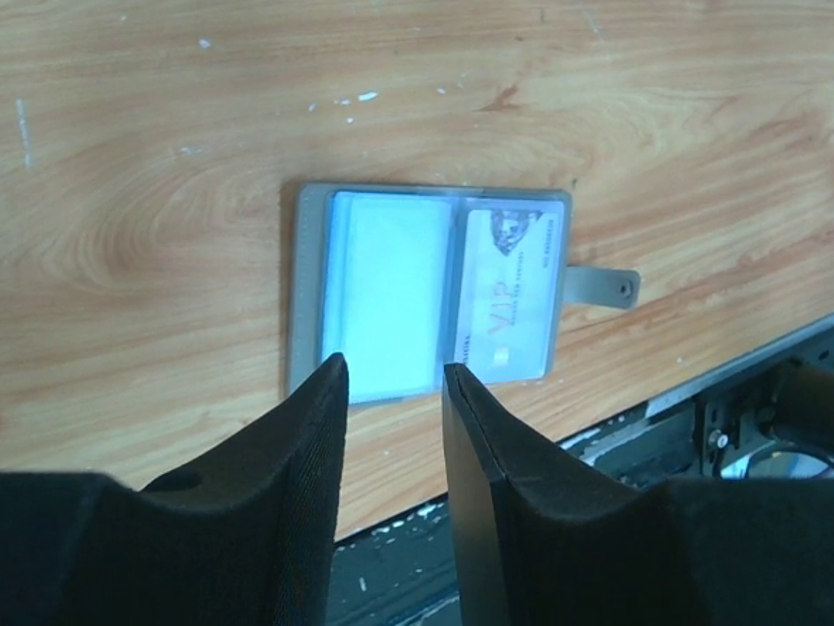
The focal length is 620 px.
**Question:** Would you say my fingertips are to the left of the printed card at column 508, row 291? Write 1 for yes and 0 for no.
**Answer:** 1

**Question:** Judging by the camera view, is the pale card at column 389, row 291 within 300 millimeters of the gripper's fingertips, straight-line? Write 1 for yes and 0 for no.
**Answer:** 1

